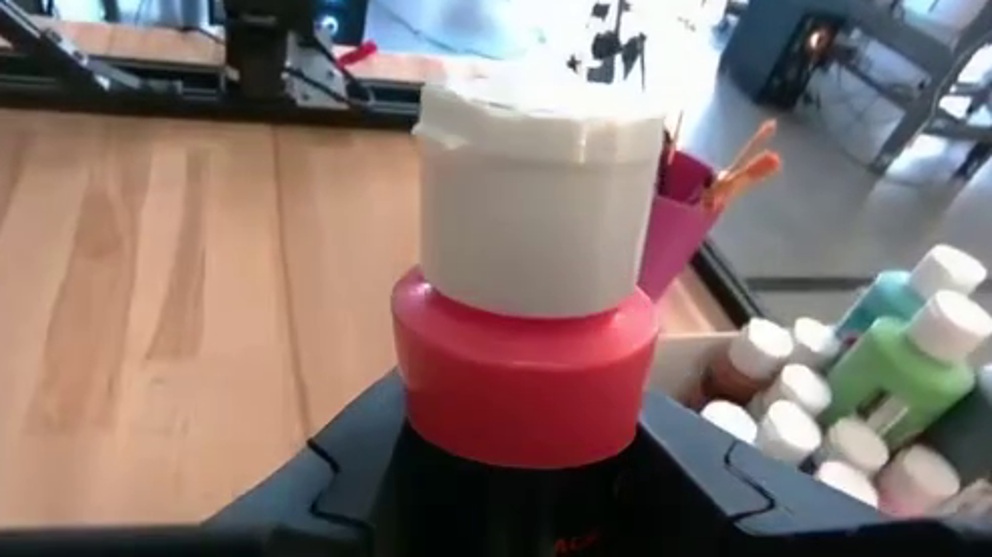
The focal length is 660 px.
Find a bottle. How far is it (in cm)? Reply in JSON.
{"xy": [902, 377], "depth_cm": 31.1}
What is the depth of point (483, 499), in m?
0.076
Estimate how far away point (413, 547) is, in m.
0.090
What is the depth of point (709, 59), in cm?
364.0
